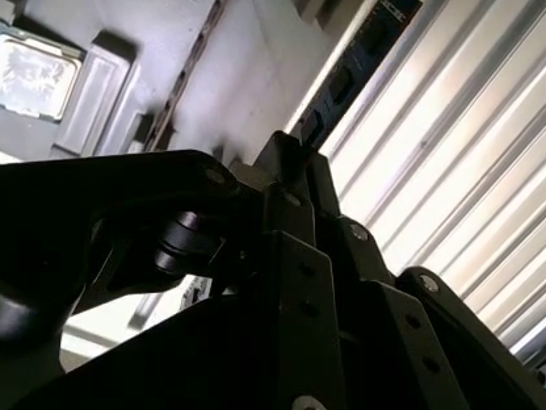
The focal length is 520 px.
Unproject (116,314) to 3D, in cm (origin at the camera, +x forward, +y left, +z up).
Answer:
(30.5, 9.2, -6.4)

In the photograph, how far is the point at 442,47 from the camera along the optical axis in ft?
0.737

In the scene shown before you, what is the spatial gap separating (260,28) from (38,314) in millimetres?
172

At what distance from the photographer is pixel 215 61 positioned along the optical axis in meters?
0.220

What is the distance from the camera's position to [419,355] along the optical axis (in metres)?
0.082

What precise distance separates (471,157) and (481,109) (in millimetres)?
25

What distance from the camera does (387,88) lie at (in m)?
0.234

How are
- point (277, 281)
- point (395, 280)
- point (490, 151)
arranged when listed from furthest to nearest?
point (490, 151)
point (395, 280)
point (277, 281)

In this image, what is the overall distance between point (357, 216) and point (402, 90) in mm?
70

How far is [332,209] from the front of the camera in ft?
0.433

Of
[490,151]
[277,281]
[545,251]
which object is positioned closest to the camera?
[277,281]

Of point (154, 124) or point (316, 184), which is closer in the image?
point (316, 184)

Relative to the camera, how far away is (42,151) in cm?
23.9

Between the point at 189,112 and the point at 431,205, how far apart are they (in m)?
0.132

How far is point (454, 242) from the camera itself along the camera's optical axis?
0.282 m

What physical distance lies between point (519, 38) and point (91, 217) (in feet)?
0.685

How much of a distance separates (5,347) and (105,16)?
0.561ft

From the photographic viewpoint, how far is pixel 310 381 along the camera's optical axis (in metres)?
0.068

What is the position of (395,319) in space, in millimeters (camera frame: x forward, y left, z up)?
(88, -21, -19)

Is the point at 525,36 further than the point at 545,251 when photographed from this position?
No

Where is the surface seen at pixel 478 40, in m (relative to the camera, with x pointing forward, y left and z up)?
(0.223, -0.089, 0.072)

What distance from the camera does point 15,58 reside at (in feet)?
0.673

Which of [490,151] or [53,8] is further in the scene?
[490,151]
